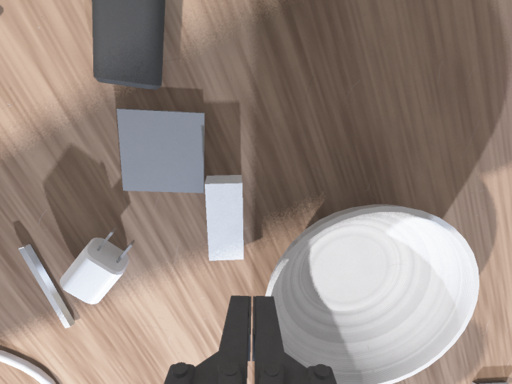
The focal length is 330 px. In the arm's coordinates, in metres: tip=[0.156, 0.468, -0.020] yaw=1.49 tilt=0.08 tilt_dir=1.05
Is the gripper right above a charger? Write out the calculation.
Charger: pixel (95, 269)
Spot straight below the gripper: (245, 232)
Gap right in the image ~ -0.085 m
Gap up in the image ~ -0.009 m
Image right, in the arm's axes = (cos(yaw), sin(yaw)) = (cos(1.49), sin(1.49)) = (0.081, 0.997)
Image up, in the arm's axes = (-sin(yaw), cos(yaw)) = (-0.997, 0.081)
Move = gap right * image right + gap up * image up = -0.085 * (0.081, 0.997) + (-0.009) * (-0.997, 0.081) = (0.002, -0.085) m
Target = tip + move = (0.156, 0.468) + (0.002, -0.085) = (0.158, 0.383) m
Distance to move = sqrt(0.002**2 + (-0.085)**2) = 0.085 m
Lined up (within 0.02 m)? 0.085 >= 0.02, so no
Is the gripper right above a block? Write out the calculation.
Block: pixel (225, 217)
Spot straight below the gripper: (245, 232)
Gap right in the image ~ -0.012 m
Gap up in the image ~ 0.018 m
Image right, in the arm's axes = (cos(yaw), sin(yaw)) = (cos(1.49), sin(1.49)) = (0.081, 0.997)
Image up, in the arm's axes = (-sin(yaw), cos(yaw)) = (-0.997, 0.081)
Move = gap right * image right + gap up * image up = -0.012 * (0.081, 0.997) + 0.018 * (-0.997, 0.081) = (-0.019, -0.011) m
Target = tip + move = (0.156, 0.468) + (-0.019, -0.011) = (0.137, 0.457) m
Distance to move = sqrt((-0.019)**2 + (-0.011)**2) = 0.022 m
Lined up (within 0.02 m)? 0.022 >= 0.02, so no
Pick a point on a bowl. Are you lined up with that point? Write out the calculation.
Bowl: pixel (375, 293)
Spot straight below the gripper: (245, 232)
Gap right in the image ~ 0.089 m
Gap up in the image ~ -0.046 m
Image right, in the arm's axes = (cos(yaw), sin(yaw)) = (cos(1.49), sin(1.49)) = (0.081, 0.997)
Image up, in the arm's axes = (-sin(yaw), cos(yaw)) = (-0.997, 0.081)
Move = gap right * image right + gap up * image up = 0.089 * (0.081, 0.997) + (-0.046) * (-0.997, 0.081) = (0.053, 0.085) m
Target = tip + move = (0.156, 0.468) + (0.053, 0.085) = (0.209, 0.553) m
Distance to move = sqrt(0.053**2 + 0.085**2) = 0.100 m
Lined up (within 0.02 m)? 0.100 >= 0.02, so no
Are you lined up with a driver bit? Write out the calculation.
Driver bit: pixel (46, 284)
Spot straight below the gripper: (245, 232)
Gap right in the image ~ -0.123 m
Gap up in the image ~ -0.029 m
Image right, in the arm's axes = (cos(yaw), sin(yaw)) = (cos(1.49), sin(1.49)) = (0.081, 0.997)
Image up, in the arm's axes = (-sin(yaw), cos(yaw)) = (-0.997, 0.081)
Move = gap right * image right + gap up * image up = -0.123 * (0.081, 0.997) + (-0.029) * (-0.997, 0.081) = (0.019, -0.125) m
Target = tip + move = (0.156, 0.468) + (0.019, -0.125) = (0.175, 0.343) m
Distance to move = sqrt(0.019**2 + (-0.125)**2) = 0.126 m
Lined up (within 0.02 m)? 0.126 >= 0.02, so no
